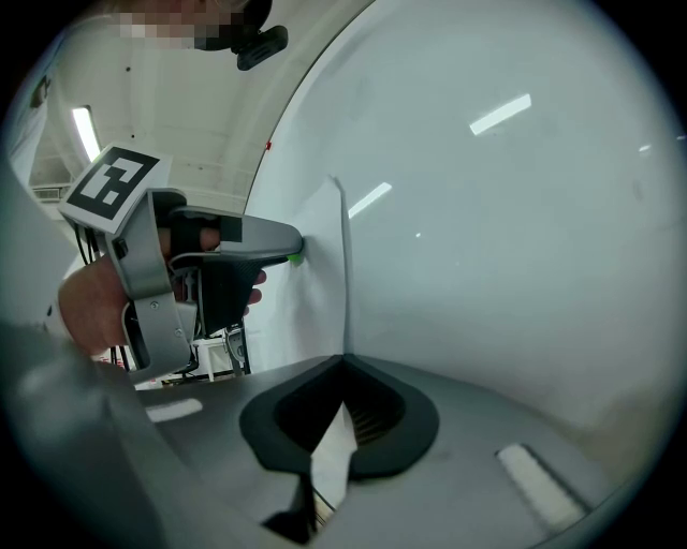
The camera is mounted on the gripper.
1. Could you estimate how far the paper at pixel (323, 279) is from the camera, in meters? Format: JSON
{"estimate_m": 0.135}
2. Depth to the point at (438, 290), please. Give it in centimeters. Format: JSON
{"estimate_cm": 6.6}
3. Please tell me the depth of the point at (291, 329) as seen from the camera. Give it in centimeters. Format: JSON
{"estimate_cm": 19.3}
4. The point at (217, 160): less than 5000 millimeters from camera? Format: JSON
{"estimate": true}
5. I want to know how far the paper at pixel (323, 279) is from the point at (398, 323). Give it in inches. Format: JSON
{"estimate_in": 2.9}
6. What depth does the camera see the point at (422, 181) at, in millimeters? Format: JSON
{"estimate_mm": 71}
